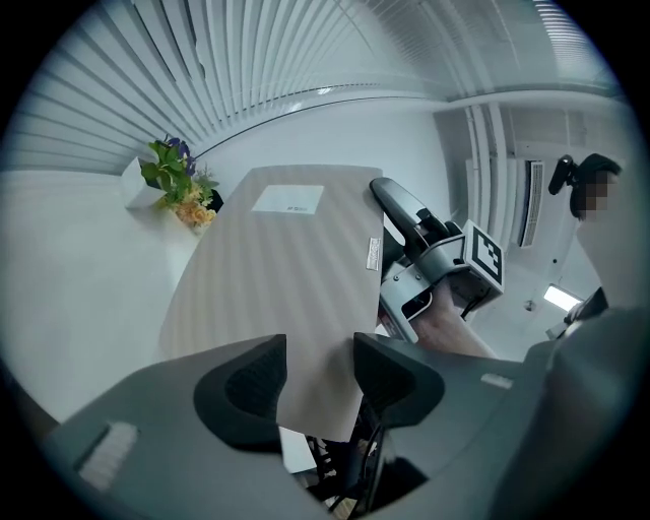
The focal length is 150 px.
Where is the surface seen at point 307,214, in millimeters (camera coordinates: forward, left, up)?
(138, 18, 40)

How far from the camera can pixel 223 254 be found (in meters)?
0.132

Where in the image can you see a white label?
[288, 199]

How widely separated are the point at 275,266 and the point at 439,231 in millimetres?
168

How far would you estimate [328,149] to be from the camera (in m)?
0.706

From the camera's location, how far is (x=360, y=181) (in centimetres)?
18.1

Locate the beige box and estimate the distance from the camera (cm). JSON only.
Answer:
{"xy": [274, 274], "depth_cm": 12.2}

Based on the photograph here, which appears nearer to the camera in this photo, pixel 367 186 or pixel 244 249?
pixel 244 249

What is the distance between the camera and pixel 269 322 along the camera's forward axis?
11.1cm

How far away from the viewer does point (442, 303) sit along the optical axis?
0.132 meters

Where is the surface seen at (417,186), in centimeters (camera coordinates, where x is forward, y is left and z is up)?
(111.2, -77.2, 60.9)

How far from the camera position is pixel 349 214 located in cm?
13.8

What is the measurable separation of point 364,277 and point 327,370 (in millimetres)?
76

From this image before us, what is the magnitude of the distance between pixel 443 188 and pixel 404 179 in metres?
0.700

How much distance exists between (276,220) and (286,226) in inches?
0.52

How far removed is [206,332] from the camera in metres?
0.111

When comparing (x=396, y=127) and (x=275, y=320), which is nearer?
(x=275, y=320)

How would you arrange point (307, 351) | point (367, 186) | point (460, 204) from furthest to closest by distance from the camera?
point (460, 204)
point (367, 186)
point (307, 351)

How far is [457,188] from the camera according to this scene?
143.2 centimetres
